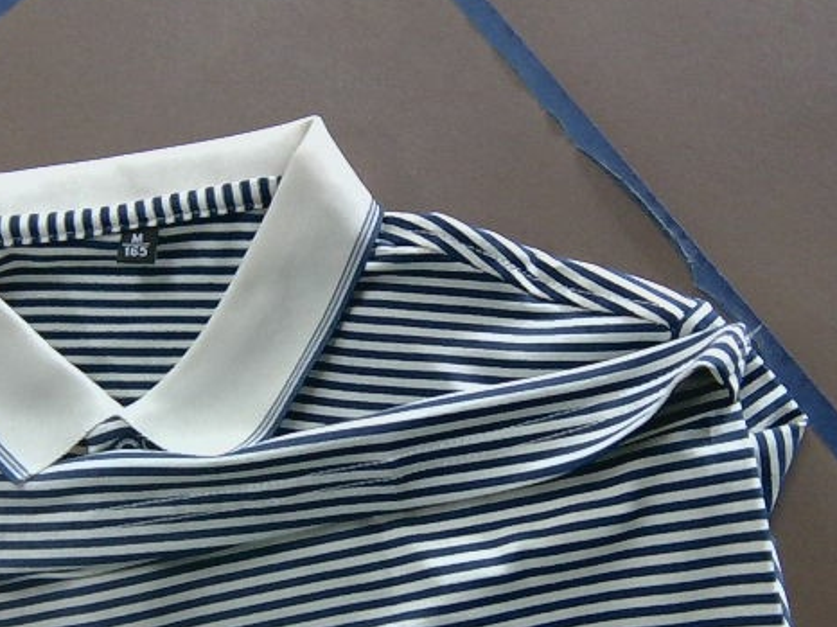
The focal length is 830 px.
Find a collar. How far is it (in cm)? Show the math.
Position in the image: (17, 396)
Endpoints: (109, 158), (157, 445)
Apparent size = √((157 - 109)² + (445 - 158)²) = 291 px
Real size ≈ 10.9 cm
Depth = focal length × real size / apparent size = 830 × 10.9 / 291 = 31.1 cm
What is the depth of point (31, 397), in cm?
29.1
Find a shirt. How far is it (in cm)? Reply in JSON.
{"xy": [252, 502], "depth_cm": 27.8}
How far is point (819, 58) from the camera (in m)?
0.30
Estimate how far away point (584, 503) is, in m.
0.27
